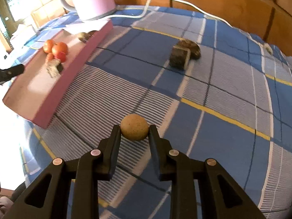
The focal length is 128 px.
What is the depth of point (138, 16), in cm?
33.8
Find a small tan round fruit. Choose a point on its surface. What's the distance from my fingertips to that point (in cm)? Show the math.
Where the fingertips would meet: at (135, 129), depth ≈ 12.9 cm
Small tan round fruit: at (134, 129), depth ≈ 10.6 cm
Forward = object depth - fingertip depth = 10.6 - 12.9 = -2.3 cm
Right of the fingertips ≈ -0.1 cm
Down from the fingertips ≈ -0.6 cm
Total distance = √(forward² + right² + down²) = √((-2.3)² + (-0.1)² + (-0.6)²) = 2.4 cm
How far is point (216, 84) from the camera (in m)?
0.169
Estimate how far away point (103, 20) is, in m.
0.293
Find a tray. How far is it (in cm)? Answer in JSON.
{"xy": [71, 72], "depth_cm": 19.2}
